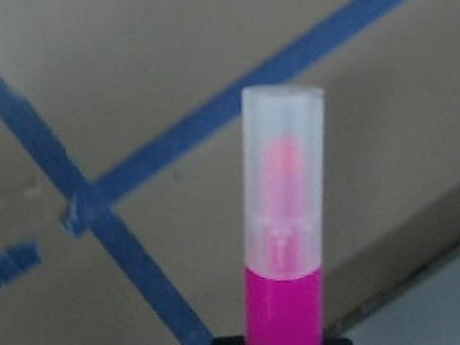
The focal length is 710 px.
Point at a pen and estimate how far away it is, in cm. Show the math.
Pixel: (281, 115)
Opposite edges: (246, 289), (321, 289)
Span in pixels = 321 - 246 = 75 px
Real span: about 1.5 cm
Distance from the camera = focal length * real span / span in pixels = 710 * 1.5 / 75 = 14.2 cm
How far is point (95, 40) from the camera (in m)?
0.218
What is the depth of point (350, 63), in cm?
22.5
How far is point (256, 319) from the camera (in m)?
0.146
